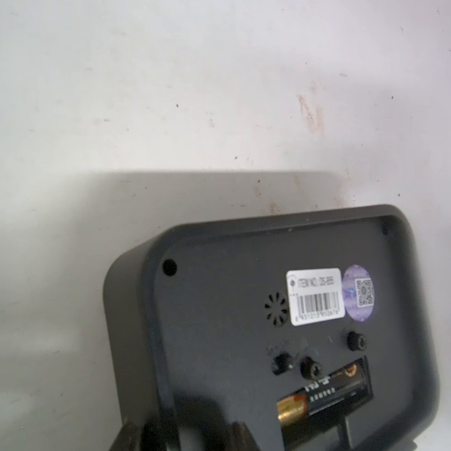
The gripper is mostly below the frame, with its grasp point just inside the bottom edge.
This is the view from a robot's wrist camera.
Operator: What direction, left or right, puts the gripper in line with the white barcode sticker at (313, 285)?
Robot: Right.
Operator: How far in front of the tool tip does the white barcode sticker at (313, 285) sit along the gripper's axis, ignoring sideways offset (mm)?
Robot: 44 mm.
